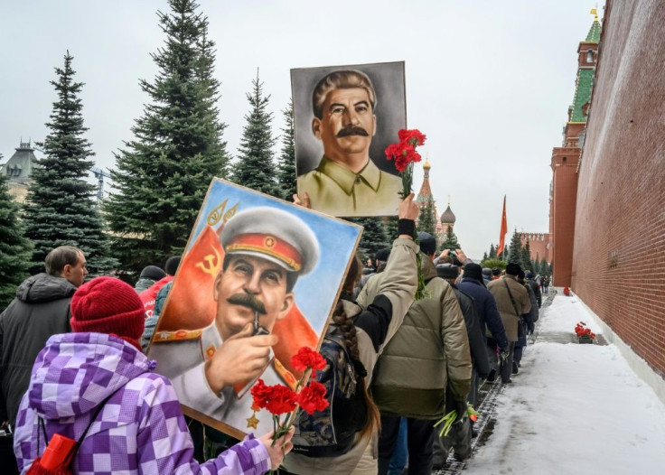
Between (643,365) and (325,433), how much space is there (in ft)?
27.7

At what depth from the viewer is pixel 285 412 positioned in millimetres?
1881

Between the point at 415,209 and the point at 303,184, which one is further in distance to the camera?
the point at 303,184

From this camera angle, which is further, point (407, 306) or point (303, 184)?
point (303, 184)

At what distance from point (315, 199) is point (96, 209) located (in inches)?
644

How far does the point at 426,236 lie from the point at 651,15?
777cm

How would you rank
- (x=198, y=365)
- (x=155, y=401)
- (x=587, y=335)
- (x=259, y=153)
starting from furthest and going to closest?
1. (x=259, y=153)
2. (x=587, y=335)
3. (x=198, y=365)
4. (x=155, y=401)

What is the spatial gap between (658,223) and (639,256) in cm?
215

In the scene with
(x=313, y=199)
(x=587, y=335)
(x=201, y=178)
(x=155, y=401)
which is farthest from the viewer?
(x=201, y=178)

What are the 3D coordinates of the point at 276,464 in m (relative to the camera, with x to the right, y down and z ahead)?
(-0.20, 0.82, 1.94)

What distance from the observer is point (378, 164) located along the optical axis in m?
3.60

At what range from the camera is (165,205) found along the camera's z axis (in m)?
18.4

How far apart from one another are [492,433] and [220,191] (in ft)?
16.9

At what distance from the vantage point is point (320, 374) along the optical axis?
2.29 metres

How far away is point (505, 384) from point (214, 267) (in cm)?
795

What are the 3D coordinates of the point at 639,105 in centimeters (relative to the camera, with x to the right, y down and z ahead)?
(614, -265, 1082)

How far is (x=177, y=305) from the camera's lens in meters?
2.36

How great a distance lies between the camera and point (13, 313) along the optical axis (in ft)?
12.9

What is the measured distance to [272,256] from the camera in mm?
2328

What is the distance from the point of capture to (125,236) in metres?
18.9

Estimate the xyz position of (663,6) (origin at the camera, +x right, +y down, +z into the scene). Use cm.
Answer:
(506, -353, 827)

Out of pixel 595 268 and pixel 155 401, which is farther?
pixel 595 268

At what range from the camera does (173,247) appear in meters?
17.3
